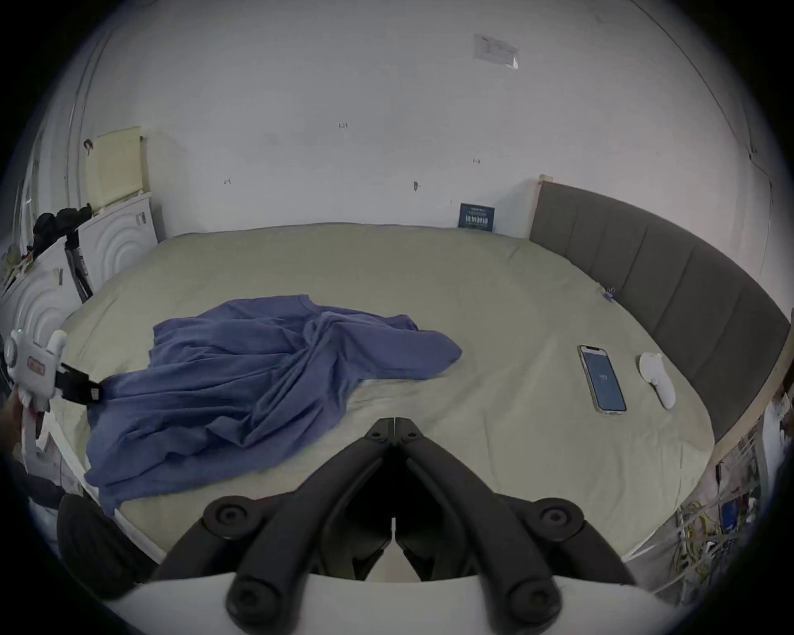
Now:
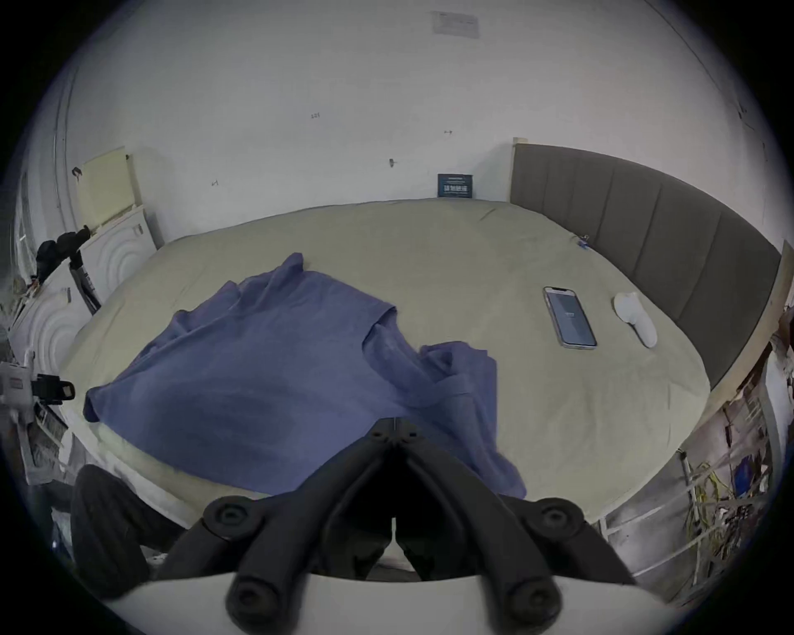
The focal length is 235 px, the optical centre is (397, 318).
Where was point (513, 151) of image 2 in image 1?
[538, 188]
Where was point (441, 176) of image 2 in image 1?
[463, 206]
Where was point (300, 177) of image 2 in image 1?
[319, 188]
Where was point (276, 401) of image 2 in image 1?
hidden
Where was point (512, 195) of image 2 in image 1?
[533, 233]
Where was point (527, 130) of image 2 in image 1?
[554, 169]
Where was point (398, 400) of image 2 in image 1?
hidden
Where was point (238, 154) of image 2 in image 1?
[256, 154]
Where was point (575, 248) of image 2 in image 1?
[601, 300]
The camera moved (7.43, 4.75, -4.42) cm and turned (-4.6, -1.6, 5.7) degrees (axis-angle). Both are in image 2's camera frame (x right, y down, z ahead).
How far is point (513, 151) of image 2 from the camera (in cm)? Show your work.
Match in image 1: (538, 188)
Lens distortion: too large to triangulate
Depth by eye ~ 85.4 cm
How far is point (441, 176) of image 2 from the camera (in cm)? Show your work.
Match in image 1: (463, 206)
Lens distortion: too large to triangulate
Depth by eye ~ 99.7 cm
